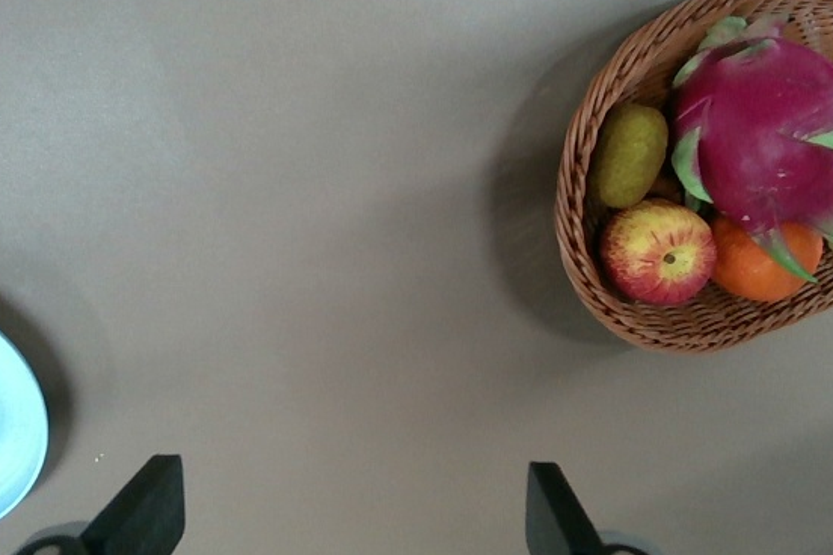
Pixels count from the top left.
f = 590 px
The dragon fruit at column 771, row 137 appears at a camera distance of 0.334m.
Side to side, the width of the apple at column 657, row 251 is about 0.074m.
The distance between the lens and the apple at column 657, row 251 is 0.375m.
